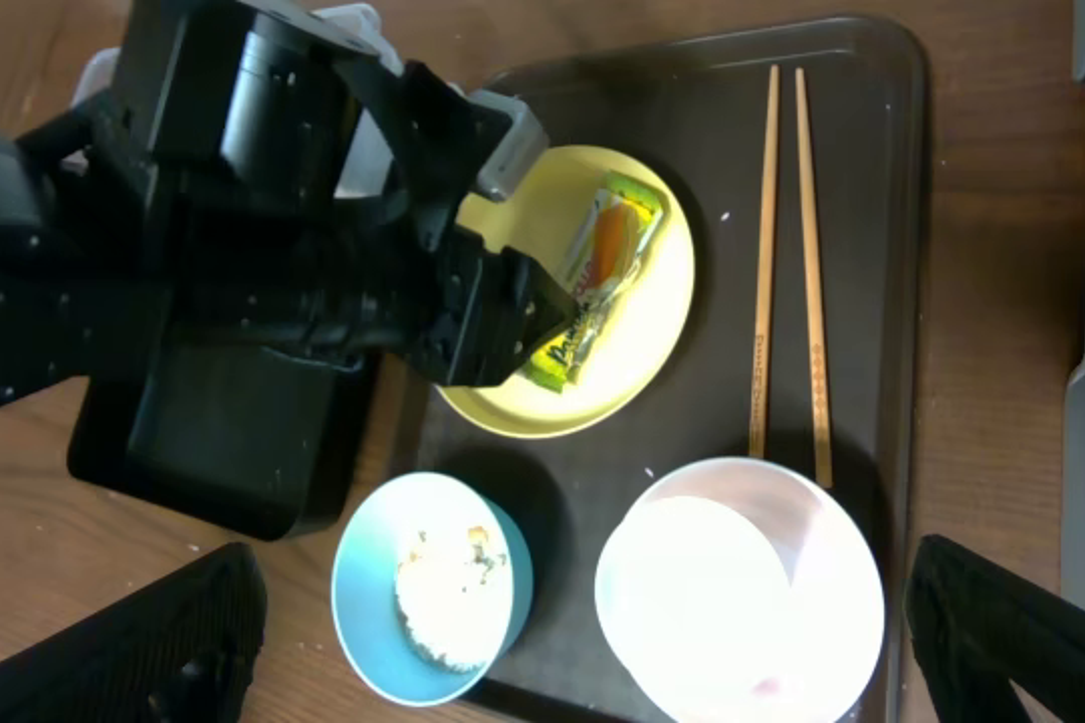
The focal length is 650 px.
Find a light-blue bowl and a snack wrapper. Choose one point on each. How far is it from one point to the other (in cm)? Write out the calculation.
Light-blue bowl: pixel (424, 501), depth ≈ 38.6 cm
Snack wrapper: pixel (625, 213), depth ≈ 39.1 cm
Gap in the image plane ≈ 20.8 cm
Depth gap = 39.1 − 38.6 = 0.5 cm
Total distance = √(gap in the image plane² + depth gap²) = √(20.8² + 0.5²) = 20.8 cm
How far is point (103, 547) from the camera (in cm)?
53.5
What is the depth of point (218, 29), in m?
0.193
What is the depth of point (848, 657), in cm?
26.6
